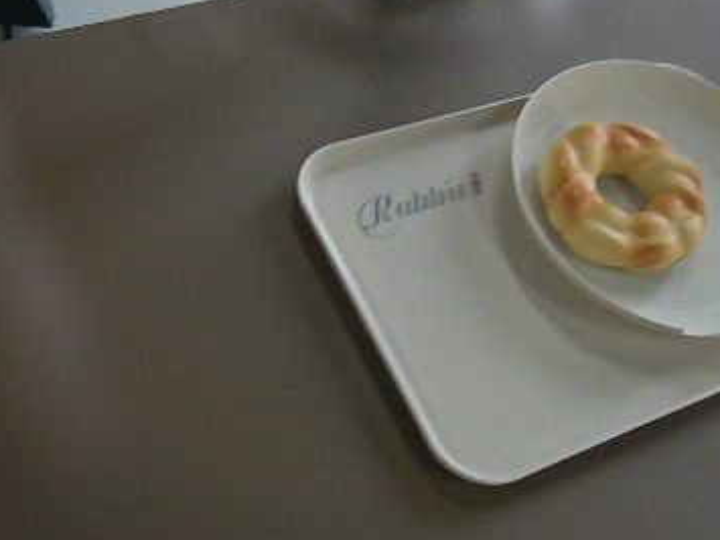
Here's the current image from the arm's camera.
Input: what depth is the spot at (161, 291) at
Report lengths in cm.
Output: 52.0 cm
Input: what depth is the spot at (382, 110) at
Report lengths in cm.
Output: 62.4 cm
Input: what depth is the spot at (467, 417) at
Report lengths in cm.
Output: 49.8 cm
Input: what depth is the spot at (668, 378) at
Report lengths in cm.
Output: 53.3 cm
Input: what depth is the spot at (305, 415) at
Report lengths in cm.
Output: 48.9 cm
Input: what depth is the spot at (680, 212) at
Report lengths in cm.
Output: 57.2 cm
